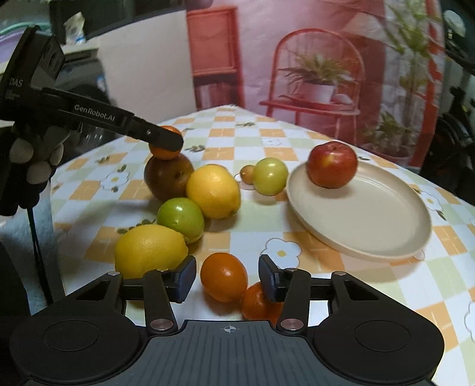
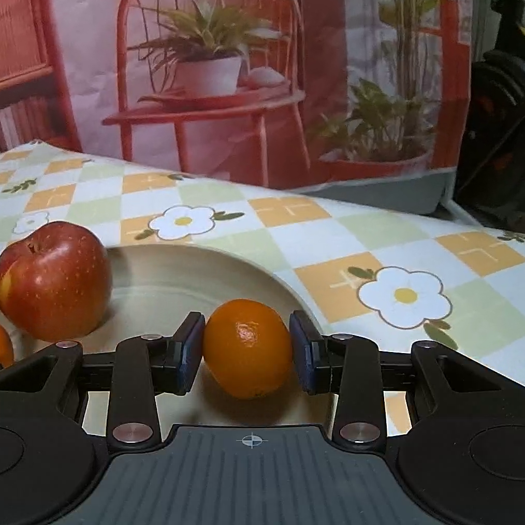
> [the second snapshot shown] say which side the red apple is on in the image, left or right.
left
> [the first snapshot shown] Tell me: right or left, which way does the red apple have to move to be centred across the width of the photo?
left
